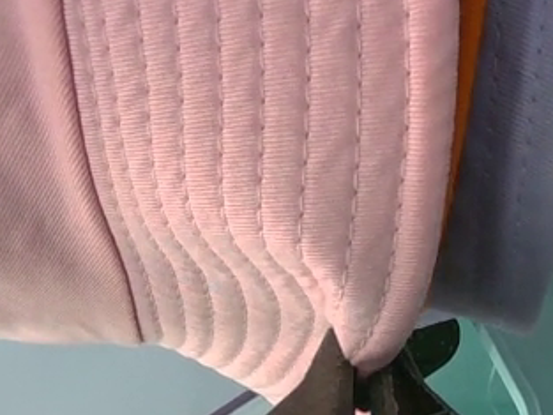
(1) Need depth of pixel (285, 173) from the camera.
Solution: Roughly 12.3 centimeters from the viewpoint.
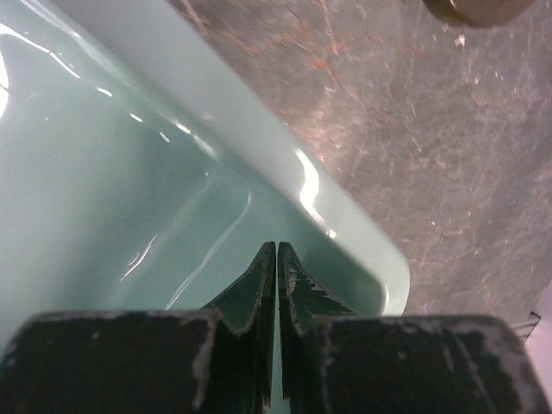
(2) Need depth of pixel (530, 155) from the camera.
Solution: Roughly 39.2 centimeters from the viewpoint.
